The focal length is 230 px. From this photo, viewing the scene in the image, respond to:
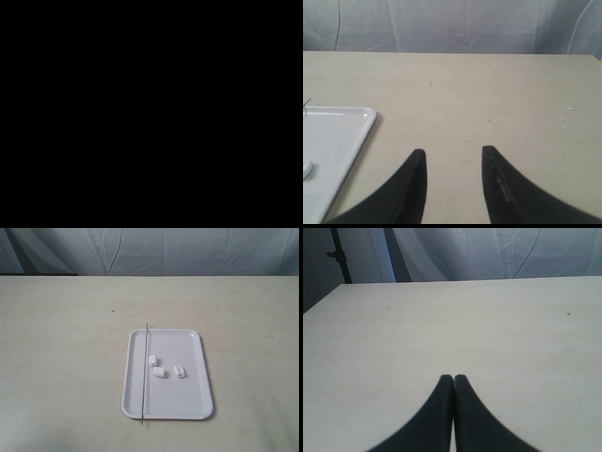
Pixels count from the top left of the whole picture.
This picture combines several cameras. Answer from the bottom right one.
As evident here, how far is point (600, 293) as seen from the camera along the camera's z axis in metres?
0.521

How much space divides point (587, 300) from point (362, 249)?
70.2 cm

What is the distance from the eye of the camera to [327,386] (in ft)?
1.111

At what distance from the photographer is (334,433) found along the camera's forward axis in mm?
275

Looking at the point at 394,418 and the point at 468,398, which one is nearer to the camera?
the point at 468,398

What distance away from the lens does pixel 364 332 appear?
450 millimetres

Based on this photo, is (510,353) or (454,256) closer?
(510,353)

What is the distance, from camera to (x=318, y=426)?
28.4 cm

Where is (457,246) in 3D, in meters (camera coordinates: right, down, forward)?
(0.019, -0.263, 0.733)

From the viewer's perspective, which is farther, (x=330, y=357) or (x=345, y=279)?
(x=345, y=279)

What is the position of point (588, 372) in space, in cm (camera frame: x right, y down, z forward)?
(19.4, 6.0, 33.0)

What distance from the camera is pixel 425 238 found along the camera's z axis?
0.745 m

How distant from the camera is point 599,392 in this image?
0.300 meters

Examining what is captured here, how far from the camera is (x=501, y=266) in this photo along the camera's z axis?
74.1 centimetres

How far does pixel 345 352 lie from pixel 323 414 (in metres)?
0.128

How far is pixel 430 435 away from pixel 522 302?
1.571 feet

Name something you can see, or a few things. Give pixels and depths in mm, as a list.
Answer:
- dark stand [341,256]: 692 mm

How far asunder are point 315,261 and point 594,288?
0.863 metres
